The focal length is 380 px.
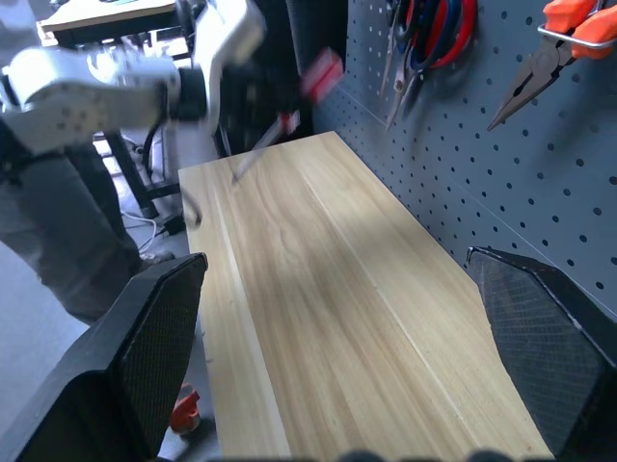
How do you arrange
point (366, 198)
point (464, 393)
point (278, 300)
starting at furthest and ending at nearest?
point (366, 198) → point (278, 300) → point (464, 393)

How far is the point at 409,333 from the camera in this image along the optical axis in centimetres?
36.3

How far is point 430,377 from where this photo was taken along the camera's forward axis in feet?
1.082

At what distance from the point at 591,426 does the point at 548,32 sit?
0.213m

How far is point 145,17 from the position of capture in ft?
3.669

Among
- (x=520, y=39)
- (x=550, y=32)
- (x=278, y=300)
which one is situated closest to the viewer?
(x=550, y=32)

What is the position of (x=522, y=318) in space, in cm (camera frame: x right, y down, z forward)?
(4.6, 1.9, 8.0)

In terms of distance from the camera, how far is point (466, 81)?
322 mm

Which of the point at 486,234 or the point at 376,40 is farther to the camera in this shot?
the point at 376,40

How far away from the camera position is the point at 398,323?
0.372 meters

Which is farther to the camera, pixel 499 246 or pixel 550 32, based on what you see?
pixel 499 246

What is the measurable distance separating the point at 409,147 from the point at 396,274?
151 mm

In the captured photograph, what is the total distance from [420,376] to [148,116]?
0.318 meters

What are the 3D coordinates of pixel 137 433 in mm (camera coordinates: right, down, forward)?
(-29, 35, 65)

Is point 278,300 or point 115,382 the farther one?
point 278,300

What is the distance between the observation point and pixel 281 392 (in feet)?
1.089

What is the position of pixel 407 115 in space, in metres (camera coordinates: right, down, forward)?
(0.115, -0.130, 0.428)

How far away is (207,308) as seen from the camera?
1.337 ft

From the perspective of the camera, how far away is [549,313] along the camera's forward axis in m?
0.071

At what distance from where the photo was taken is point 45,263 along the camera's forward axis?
77.9cm

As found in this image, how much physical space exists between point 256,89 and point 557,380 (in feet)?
1.039

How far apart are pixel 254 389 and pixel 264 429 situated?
0.036 m

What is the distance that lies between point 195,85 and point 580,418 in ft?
1.045
